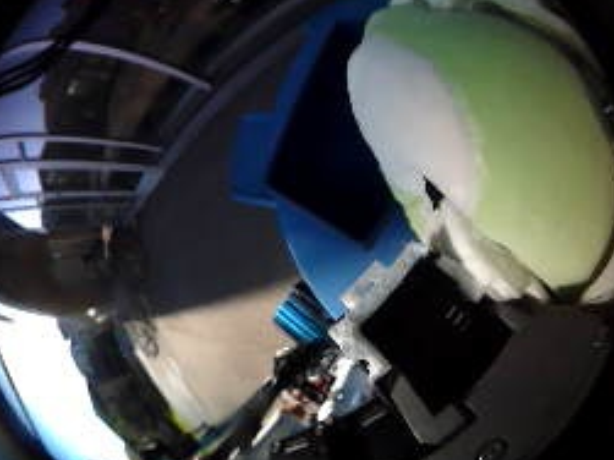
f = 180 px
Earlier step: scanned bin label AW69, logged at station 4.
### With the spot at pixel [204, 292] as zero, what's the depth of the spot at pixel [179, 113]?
-0.54m

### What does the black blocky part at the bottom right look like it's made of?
It looks like hard plastic, though it could be painted metal.

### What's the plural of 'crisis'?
Crises.

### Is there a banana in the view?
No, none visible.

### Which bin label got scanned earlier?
The scanned bin label was AW69.

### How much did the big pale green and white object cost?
Can't tell its price from a photo.

